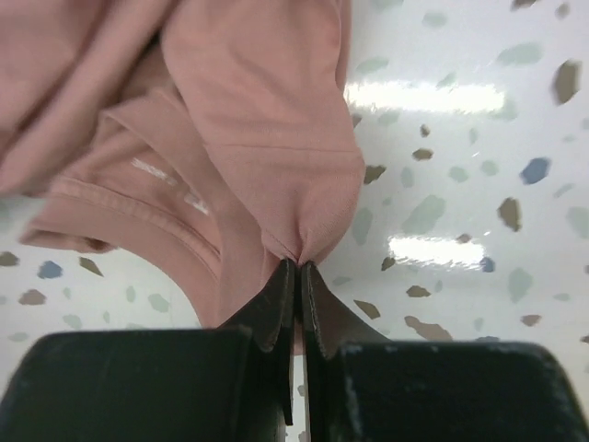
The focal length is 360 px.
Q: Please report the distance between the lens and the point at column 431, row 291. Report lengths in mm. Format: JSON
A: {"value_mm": 211}
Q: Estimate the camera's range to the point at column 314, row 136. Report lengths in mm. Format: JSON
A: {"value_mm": 173}
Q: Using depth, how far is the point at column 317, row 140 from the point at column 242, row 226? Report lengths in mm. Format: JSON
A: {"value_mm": 59}
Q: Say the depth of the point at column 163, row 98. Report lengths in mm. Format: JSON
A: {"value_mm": 188}
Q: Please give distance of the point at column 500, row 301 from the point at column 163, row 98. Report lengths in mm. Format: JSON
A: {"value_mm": 218}
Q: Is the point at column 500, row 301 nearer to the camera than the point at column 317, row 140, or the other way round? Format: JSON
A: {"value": "point at column 317, row 140"}
